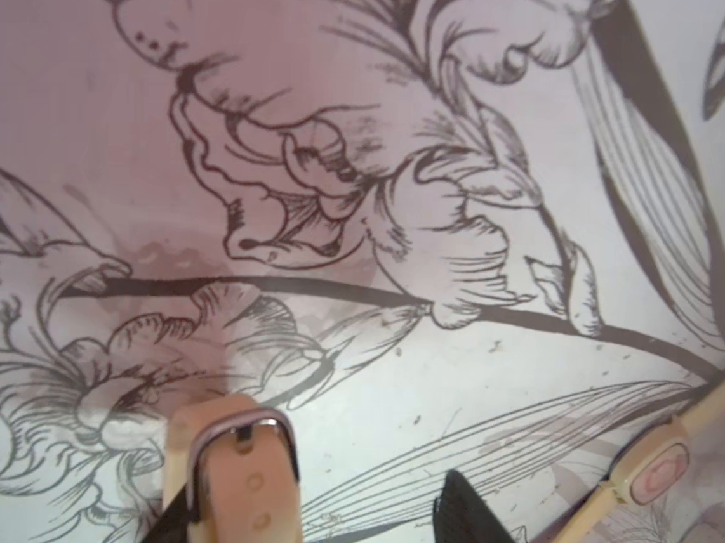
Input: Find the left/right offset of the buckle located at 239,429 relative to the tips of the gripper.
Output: 0.7 in to the left
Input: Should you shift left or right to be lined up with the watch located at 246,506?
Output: left
